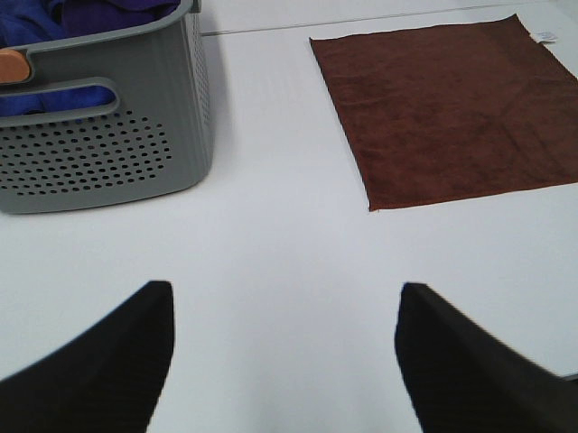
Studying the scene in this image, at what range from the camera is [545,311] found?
38.7 centimetres

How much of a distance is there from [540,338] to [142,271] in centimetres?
34.9

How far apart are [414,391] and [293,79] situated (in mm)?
542

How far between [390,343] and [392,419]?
57mm

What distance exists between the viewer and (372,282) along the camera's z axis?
0.406m

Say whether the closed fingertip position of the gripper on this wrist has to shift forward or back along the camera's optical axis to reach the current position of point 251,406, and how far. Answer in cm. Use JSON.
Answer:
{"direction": "forward", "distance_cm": 21.7}

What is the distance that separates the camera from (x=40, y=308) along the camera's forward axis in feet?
1.284

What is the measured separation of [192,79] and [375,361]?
280 mm

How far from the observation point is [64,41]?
0.313m

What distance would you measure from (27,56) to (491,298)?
0.413 m

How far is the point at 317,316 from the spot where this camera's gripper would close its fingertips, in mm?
275

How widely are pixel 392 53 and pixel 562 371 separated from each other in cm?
45.7

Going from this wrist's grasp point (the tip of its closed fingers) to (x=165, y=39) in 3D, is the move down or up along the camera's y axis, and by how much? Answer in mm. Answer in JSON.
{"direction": "up", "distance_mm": 150}

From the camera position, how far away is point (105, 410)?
0.255 ft

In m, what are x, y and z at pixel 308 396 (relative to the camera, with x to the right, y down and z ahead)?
(0.016, 0.153, 0.343)

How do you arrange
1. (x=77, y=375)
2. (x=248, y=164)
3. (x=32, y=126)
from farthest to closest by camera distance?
(x=248, y=164), (x=32, y=126), (x=77, y=375)

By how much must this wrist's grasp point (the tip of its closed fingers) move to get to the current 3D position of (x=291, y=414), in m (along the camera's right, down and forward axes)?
(0.003, 0.131, 0.214)

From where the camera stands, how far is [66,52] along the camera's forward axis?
316 mm

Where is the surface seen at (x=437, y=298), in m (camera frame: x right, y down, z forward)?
(0.036, 0.025, 0.108)

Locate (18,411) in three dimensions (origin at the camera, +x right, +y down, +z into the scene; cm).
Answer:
(-3.7, 3.0, 6.2)

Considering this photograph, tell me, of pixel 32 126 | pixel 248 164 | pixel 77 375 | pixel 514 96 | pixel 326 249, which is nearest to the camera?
pixel 77 375

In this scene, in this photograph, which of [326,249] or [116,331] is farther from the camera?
[326,249]

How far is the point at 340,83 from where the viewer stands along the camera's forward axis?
0.603m

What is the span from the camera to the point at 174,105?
385mm

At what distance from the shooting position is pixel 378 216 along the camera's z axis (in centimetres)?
45.5

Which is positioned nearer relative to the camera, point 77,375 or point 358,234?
point 77,375

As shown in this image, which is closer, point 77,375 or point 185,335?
point 77,375
